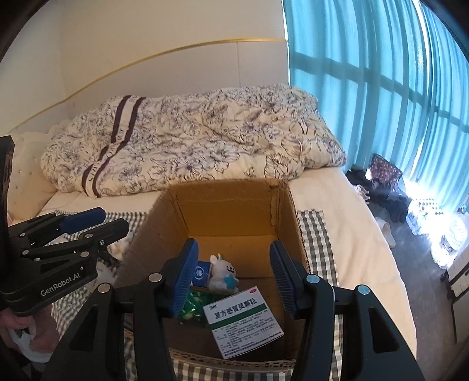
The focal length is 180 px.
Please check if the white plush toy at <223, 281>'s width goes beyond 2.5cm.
Yes
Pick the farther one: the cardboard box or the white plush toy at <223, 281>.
The cardboard box
